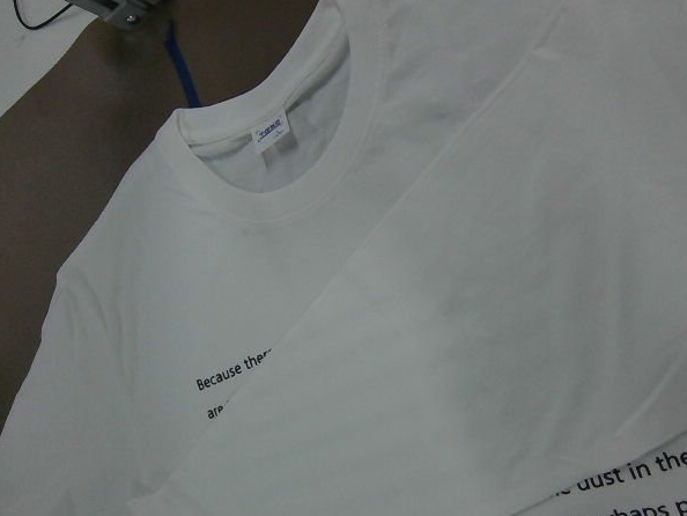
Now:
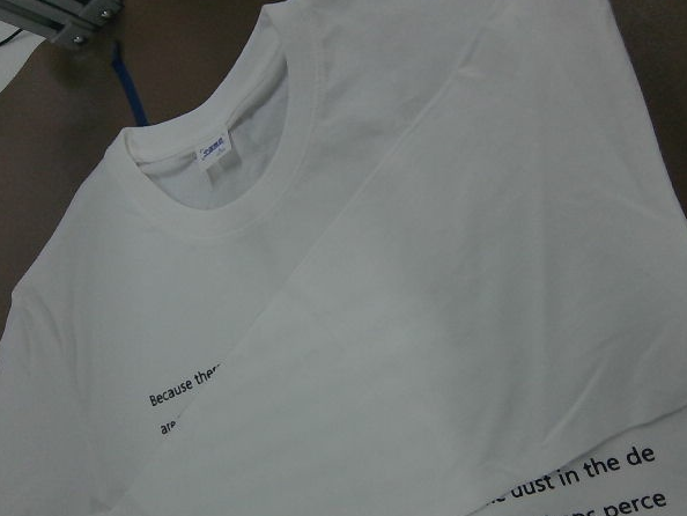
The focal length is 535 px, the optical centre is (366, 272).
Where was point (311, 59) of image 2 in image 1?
[375, 40]
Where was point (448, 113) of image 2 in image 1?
[520, 96]
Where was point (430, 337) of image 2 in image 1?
[495, 325]
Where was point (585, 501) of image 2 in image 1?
[657, 495]
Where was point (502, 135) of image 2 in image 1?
[578, 119]
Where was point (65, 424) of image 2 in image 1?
[108, 406]
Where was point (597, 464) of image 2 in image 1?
[670, 458]
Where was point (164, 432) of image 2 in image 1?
[211, 416]
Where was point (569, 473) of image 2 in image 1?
[640, 467]
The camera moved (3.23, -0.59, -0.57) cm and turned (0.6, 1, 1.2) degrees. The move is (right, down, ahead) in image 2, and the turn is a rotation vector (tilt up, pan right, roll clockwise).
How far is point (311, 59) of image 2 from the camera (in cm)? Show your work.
Same point in image 1: (375, 40)
Lens distortion: small
Without the rotation = (375, 40) rotated by (-0.6, -1, -1.2) degrees = (361, 47)
Disparity in x = 361 − 311 = 50 px
Pixels from centre = 361 − 366 = -5 px
Depth = (focal length × move right − pixels from centre × move ahead) / disparity = (535 × 3.23 − (-5) × (-0.57)) / 50 = (1728.05 − 2.85) / 50 = 1725.2 / 50 = 34.5 cm
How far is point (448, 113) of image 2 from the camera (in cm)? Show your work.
Same point in image 1: (520, 96)
Lens distortion: small
Without the rotation = (520, 96) rotated by (-0.6, -1, -1.2) degrees = (506, 100)
Disparity in x = 506 − 448 = 58 px
Pixels from centre = 506 − 366 = 140 px
Depth = (focal length × move right − pixels from centre × move ahead) / disparity = (535 × 3.23 − 140 × (-0.57)) / 58 = (1728.05 − (-79.8)) / 58 = 1807.85 / 58 = 31.2 cm
